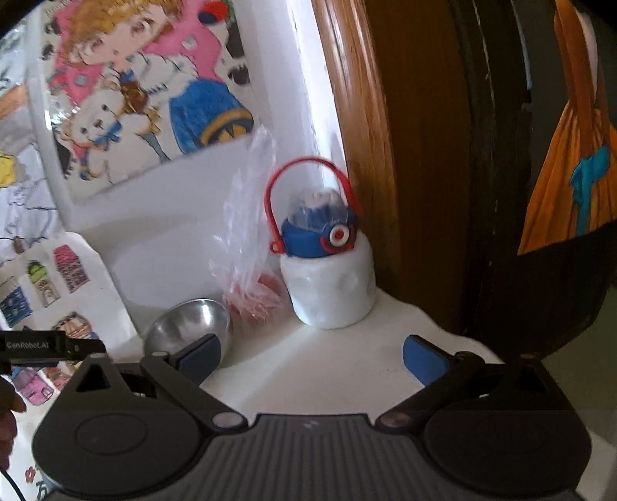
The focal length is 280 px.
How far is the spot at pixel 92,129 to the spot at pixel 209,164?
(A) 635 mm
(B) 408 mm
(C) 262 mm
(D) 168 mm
D
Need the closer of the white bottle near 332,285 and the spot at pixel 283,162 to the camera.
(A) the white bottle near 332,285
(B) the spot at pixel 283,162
A
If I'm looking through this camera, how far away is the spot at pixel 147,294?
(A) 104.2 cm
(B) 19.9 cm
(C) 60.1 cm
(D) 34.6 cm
D
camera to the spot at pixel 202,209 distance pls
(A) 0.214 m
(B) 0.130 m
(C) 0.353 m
C
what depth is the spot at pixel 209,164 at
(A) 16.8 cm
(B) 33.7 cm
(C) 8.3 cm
B
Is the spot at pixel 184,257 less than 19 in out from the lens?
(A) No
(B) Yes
B
